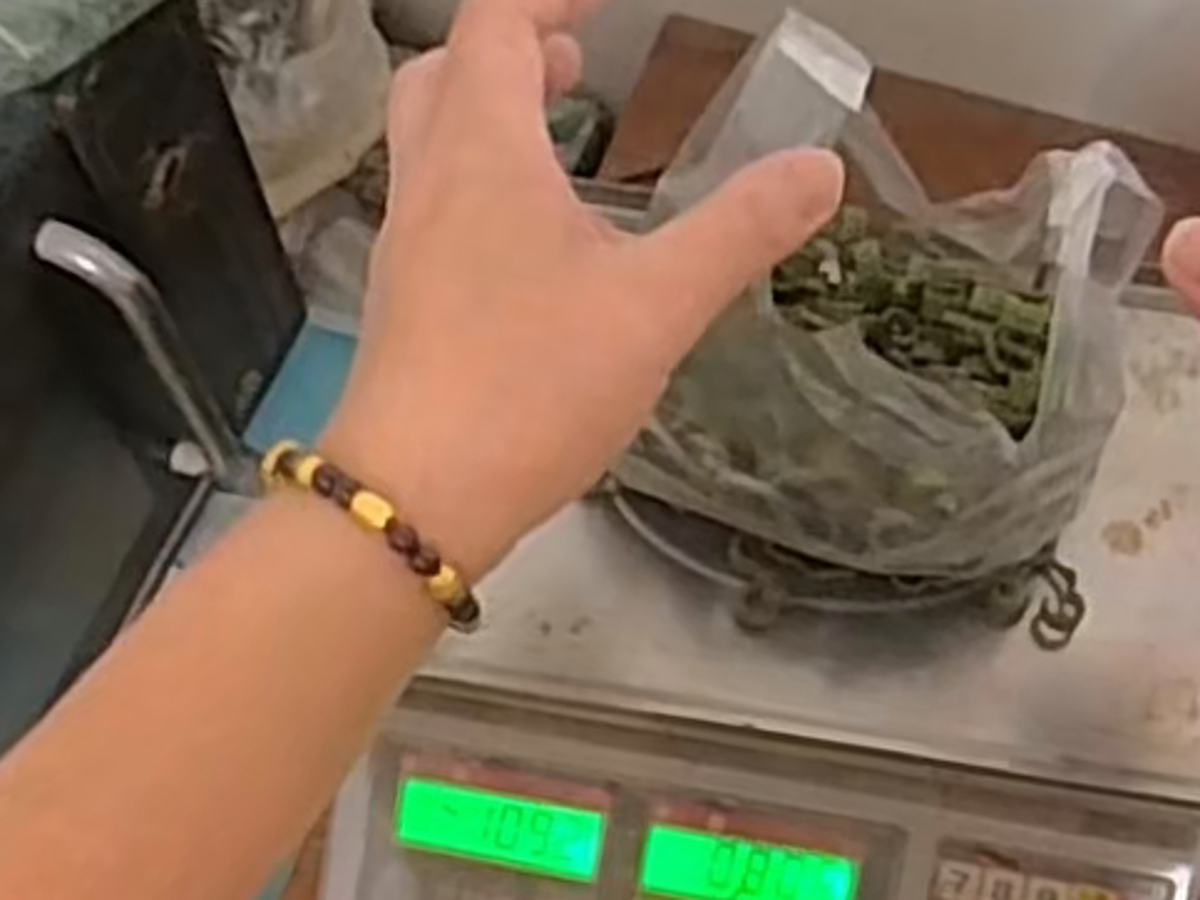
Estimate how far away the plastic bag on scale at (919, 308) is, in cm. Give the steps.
Edges: (646, 204), (1124, 398)
True size ≈ 14.6 cm
Apparent size = √((1124 − 646)² + (398 − 204)²) = 516 px
Focal length ≈ 1560 px
Distance from the camera = focal length × true size / apparent size = 1560 × 14.6 / 516 = 44.1 cm
